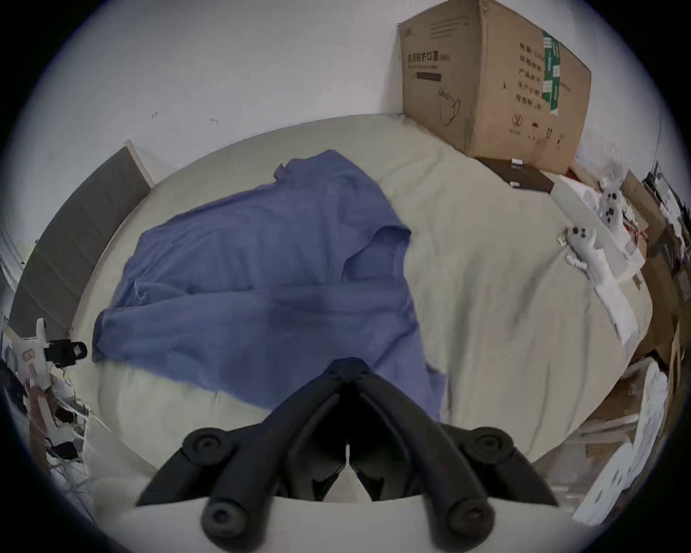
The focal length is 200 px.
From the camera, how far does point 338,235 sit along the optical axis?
0.271 m

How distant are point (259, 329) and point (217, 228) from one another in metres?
0.242

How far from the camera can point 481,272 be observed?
21.5cm

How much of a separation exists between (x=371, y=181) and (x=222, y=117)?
0.944m

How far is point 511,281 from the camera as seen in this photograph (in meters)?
0.201

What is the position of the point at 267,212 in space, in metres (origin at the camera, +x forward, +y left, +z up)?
(0.317, 0.130, 0.108)

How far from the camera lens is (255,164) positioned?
499mm

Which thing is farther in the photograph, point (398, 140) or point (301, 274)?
point (398, 140)

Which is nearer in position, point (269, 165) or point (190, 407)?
point (190, 407)

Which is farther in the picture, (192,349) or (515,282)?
(515,282)

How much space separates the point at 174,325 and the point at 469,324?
13.22 inches

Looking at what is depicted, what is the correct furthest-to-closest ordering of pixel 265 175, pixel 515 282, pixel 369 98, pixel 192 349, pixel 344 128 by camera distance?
1. pixel 369 98
2. pixel 344 128
3. pixel 265 175
4. pixel 515 282
5. pixel 192 349

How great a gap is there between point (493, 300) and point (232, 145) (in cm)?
113.6

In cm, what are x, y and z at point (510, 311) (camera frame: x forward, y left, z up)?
(17.9, -18.6, -3.9)

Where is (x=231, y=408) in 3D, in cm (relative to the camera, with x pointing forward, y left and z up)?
(15.7, 11.5, -13.2)

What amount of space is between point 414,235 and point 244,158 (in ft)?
2.055

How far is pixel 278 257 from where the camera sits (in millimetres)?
258

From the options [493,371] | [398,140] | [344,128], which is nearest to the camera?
[493,371]

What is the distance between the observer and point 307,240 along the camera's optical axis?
0.272 m

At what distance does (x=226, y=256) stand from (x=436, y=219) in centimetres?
31.8

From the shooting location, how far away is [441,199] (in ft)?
0.997

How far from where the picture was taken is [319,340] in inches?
6.91

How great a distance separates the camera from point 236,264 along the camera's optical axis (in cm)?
26.2
